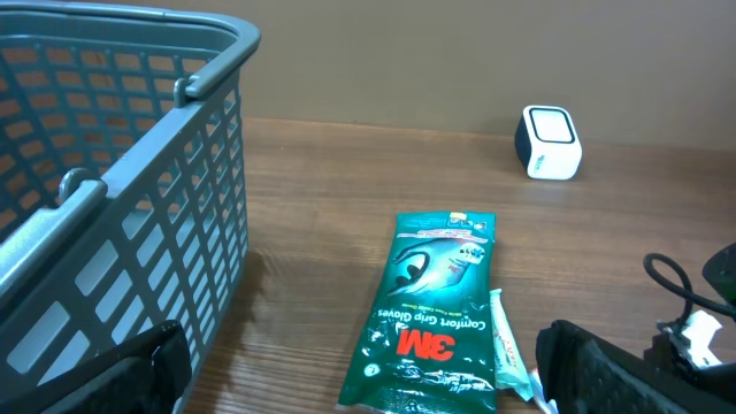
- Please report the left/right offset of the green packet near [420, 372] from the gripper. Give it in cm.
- Around 4.8 centimeters right.
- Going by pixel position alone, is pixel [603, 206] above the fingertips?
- Yes.
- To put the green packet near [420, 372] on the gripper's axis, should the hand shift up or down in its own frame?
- It's down.
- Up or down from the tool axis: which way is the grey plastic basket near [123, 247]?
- The gripper should go down.
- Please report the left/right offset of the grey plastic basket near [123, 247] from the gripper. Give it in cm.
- Around 12.9 centimeters left.
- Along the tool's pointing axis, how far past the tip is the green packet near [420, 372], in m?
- Close to 0.175 meters.
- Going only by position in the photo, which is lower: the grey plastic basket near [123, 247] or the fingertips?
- The fingertips are lower in the photo.
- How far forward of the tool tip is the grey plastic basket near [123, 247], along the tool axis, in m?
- 0.095 meters ahead.
